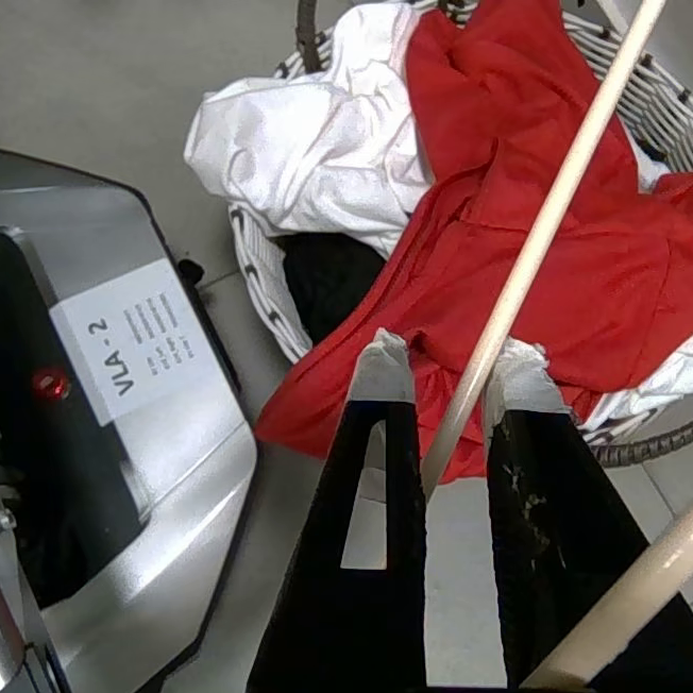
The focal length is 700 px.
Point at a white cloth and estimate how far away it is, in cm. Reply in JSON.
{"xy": [299, 147], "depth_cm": 46.6}
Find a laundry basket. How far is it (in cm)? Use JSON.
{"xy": [663, 118], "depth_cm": 53.8}
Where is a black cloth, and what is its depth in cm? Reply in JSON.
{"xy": [332, 264], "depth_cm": 51.9}
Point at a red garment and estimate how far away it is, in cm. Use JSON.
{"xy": [635, 274], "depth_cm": 40.5}
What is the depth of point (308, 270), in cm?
53.2
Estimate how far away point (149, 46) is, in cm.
83.8
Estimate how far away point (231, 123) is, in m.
0.458
